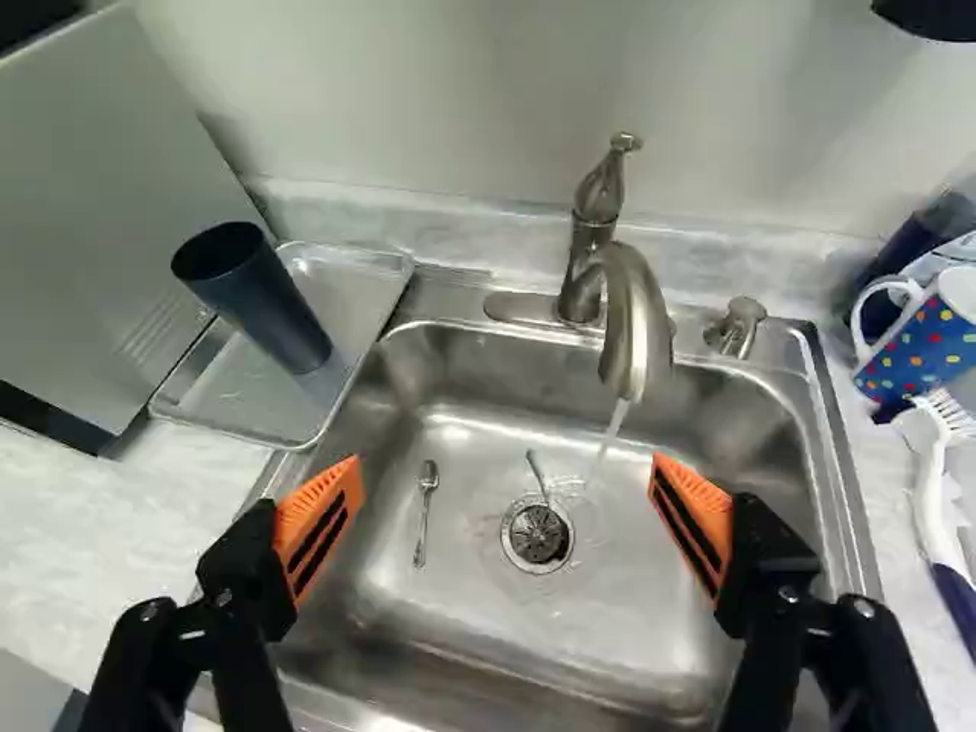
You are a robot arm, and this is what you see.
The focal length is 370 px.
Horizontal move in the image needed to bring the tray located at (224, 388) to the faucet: right.
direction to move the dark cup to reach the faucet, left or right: right
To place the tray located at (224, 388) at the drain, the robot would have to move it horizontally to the right in the image.
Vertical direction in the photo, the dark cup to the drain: down.
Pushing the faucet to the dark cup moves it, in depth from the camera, farther
